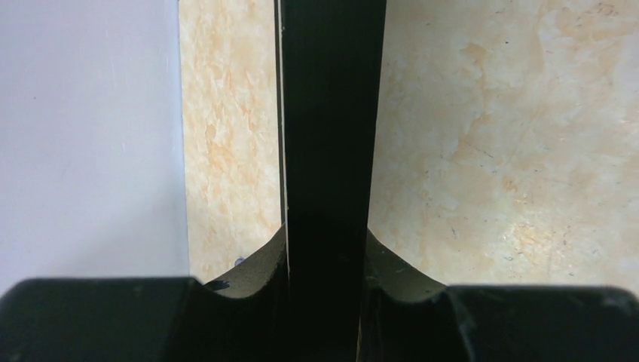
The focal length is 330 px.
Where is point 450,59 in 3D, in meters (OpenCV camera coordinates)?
(0.106, -0.102, 0.273)

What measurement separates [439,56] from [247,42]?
24.8 centimetres

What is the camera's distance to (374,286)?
76 millimetres

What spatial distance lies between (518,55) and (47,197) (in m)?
0.619

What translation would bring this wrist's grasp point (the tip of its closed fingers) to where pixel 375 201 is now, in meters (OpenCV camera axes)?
(0.057, 0.004, 0.218)

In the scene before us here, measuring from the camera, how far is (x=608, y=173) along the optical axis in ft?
0.761

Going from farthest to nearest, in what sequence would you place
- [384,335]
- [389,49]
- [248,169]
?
[248,169], [389,49], [384,335]

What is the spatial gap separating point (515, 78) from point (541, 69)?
0.056ft

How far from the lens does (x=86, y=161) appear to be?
50.0cm

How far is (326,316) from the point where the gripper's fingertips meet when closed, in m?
0.064

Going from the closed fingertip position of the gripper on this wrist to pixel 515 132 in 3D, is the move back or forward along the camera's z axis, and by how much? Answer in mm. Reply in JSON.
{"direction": "forward", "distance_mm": 111}

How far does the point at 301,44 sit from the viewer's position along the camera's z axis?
64 mm

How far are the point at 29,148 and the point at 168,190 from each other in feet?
0.769

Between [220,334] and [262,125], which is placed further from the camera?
[262,125]

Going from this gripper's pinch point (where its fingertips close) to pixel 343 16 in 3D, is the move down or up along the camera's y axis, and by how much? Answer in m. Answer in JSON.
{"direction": "up", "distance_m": 0.052}

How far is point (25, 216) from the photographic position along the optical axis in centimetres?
46.8

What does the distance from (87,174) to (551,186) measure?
0.610 metres

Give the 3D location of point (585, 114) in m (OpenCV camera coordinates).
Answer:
(0.186, -0.048, 0.230)

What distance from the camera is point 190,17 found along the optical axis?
1.526 ft

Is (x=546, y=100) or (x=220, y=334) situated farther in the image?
(x=546, y=100)

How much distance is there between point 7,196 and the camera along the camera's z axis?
441mm

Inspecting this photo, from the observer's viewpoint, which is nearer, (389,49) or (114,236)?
(389,49)

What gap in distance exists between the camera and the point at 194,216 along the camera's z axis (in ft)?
2.161

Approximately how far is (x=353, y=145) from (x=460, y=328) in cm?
4.5

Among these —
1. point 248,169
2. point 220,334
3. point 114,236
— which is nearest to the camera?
point 220,334

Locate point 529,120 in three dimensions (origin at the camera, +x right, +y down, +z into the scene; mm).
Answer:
(159, -47, 251)

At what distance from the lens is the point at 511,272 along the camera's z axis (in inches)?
11.76
